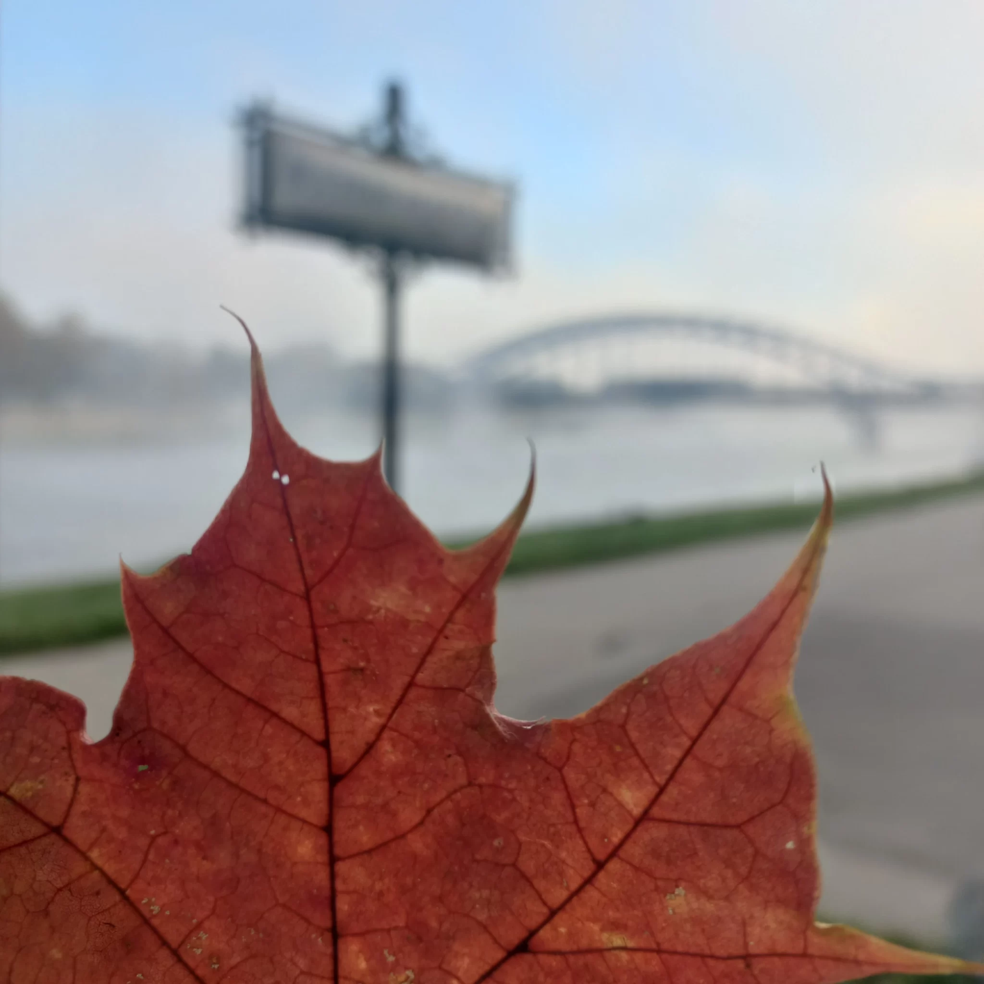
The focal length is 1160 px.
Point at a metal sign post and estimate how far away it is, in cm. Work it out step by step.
Location: (375, 213)
Edge pixels: (260, 104), (481, 269)
Apparent size = √((481 − 260)² + (269 − 104)²) = 276 px
Real size ≈ 95.0 cm
Depth = focal length × real size ÷ apparent size = 1160 × 95.0 ÷ 276 = 399.3 cm
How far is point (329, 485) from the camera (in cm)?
142.3
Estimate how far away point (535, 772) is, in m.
1.44
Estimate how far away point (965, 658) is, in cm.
346.5
